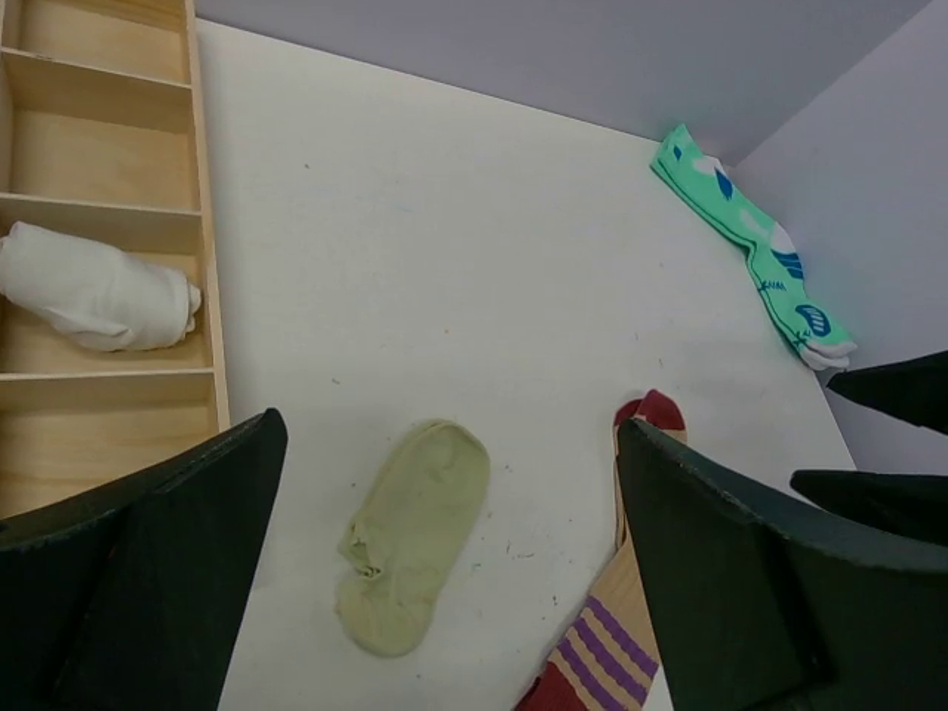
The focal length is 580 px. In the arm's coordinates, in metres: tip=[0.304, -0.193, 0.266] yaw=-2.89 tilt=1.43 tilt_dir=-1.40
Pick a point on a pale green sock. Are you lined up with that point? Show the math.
Pale green sock: pixel (403, 541)
Going straight down, the gripper lands at: (260, 575)
Gap right in the image ~ 0.086 m
Gap up in the image ~ 0.028 m
Image right, in the arm's axes = (cos(yaw), sin(yaw)) = (cos(-2.89), sin(-2.89)) = (-0.969, -0.249)
Image up, in the arm's axes = (-sin(yaw), cos(yaw)) = (0.249, -0.969)
Move = gap right * image right + gap up * image up = 0.086 * (-0.969, -0.249) + 0.028 * (0.249, -0.969) = (-0.076, -0.049) m
Target = tip + move = (0.304, -0.193) + (-0.076, -0.049) = (0.228, -0.242) m
Length of the move = sqrt((-0.076)**2 + (-0.049)**2) = 0.090 m
Lined up (within 0.02 m)? 0.090 >= 0.02, so no
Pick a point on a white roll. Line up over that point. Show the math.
White roll: pixel (104, 296)
Going straight down, the gripper lands at: (260, 575)
Gap right in the image ~ -0.120 m
Gap up in the image ~ 0.129 m
Image right, in the arm's axes = (cos(yaw), sin(yaw)) = (cos(-2.89), sin(-2.89)) = (-0.969, -0.249)
Image up, in the arm's axes = (-sin(yaw), cos(yaw)) = (0.249, -0.969)
Move = gap right * image right + gap up * image up = -0.120 * (-0.969, -0.249) + 0.129 * (0.249, -0.969) = (0.148, -0.095) m
Target = tip + move = (0.304, -0.193) + (0.148, -0.095) = (0.452, -0.288) m
Length of the move = sqrt(0.148**2 + (-0.095)**2) = 0.176 m
Lined up already (within 0.02 m)? 0.176 >= 0.02, so no
